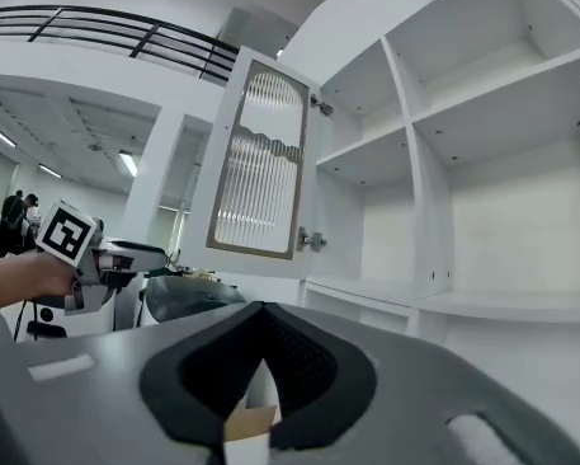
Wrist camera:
### The spot at column 339, row 127 or the spot at column 410, row 198, which one's closer?
The spot at column 410, row 198.

### Which would the camera see as farther away: the spot at column 269, row 275 or the spot at column 273, row 53?
The spot at column 273, row 53.

### Find the distance between the spot at column 411, row 151 and the camera. Roughly is fine.
Roughly 30 cm.

### how far away is the spot at column 100, row 189 from the camera in this shot
Roughly is fine.
Roughly 320 cm.

### depth from camera for the spot at column 340, row 169
Roughly is fine.
Roughly 53 cm.

### Q: distance between the spot at column 273, row 53 and the spot at column 340, row 169? Roughly is fine.
Roughly 354 cm.

